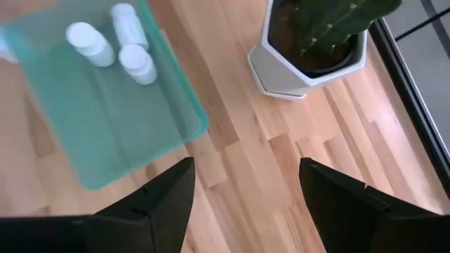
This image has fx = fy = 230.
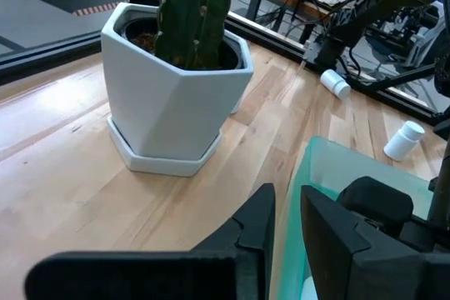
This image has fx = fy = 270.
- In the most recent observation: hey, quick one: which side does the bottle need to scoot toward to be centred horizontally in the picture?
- left
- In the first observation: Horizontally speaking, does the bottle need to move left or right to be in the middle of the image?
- right
